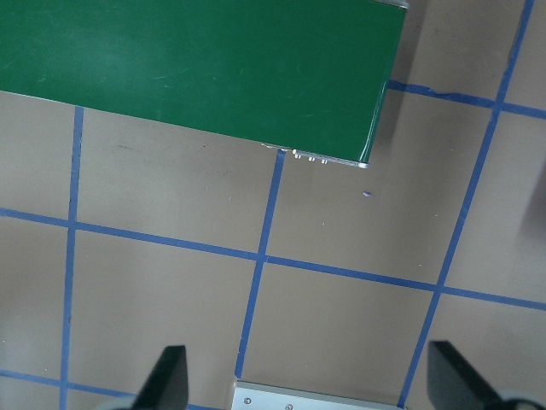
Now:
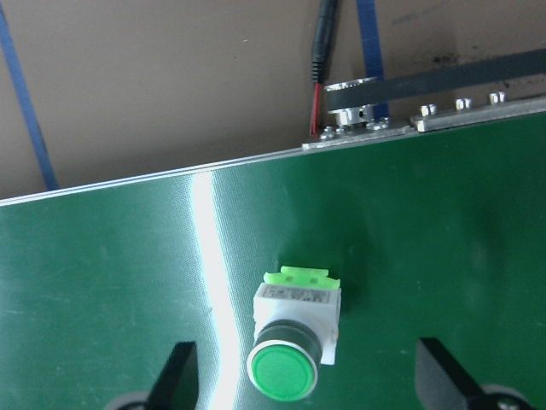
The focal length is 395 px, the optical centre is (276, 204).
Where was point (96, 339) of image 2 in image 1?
[110, 49]
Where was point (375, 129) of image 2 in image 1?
out of view
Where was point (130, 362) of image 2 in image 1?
[127, 70]
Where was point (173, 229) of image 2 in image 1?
out of view
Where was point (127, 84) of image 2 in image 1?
out of view
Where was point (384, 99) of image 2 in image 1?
out of view
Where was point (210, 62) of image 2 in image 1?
out of view
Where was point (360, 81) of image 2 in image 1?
out of view
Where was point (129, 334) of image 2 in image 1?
[134, 52]
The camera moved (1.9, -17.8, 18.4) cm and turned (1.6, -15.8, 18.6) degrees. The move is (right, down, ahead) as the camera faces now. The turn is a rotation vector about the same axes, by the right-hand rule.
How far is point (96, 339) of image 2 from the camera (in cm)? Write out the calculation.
In image 1: (110, 49)
Lens distortion: small
With the camera's turn undone = (110, 49) rotated by (-1.6, 15.8, -18.6) degrees = (192, 112)
Shift in y = 112 − 339 = -227 px
Pixels from centre = 112 − 204 = -92 px
Depth = (focal length × move down − pixels from centre × move ahead) ÷ shift = (395 × (-17.8) − (-92) × 18.4) ÷ (-227) = (-7031 − (-1692.8)) ÷ (-227) = -5338.2 ÷ (-227) = 23.5 cm
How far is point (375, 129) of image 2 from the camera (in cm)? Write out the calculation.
In image 1: out of view, so can't triangulate
Estimated depth ≈ 18.6 cm
